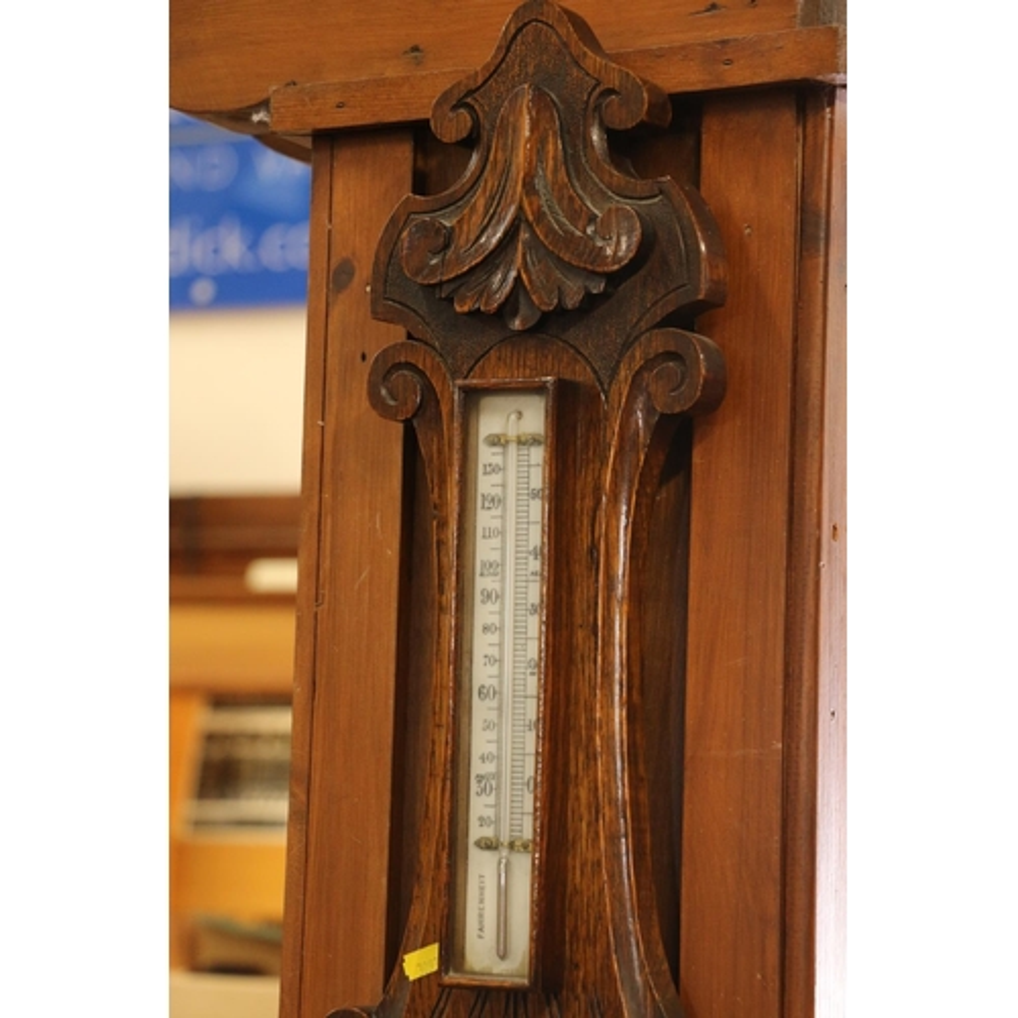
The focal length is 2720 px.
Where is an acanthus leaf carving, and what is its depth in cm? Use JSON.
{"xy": [522, 227], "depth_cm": 110.0}
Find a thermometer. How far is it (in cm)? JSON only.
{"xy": [501, 681], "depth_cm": 109.6}
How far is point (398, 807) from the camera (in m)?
1.150
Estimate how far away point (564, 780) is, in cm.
108.6
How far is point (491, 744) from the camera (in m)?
1.097
